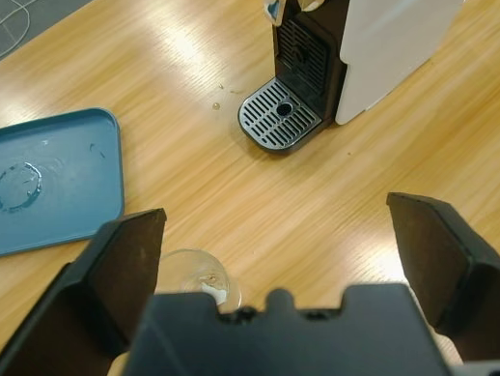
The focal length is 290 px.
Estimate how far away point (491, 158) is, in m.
0.34
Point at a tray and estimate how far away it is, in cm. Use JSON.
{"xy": [42, 180], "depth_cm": 34.9}
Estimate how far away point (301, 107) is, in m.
0.34
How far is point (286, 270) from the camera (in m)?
0.31
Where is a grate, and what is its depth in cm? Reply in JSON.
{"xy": [274, 117], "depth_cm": 33.4}
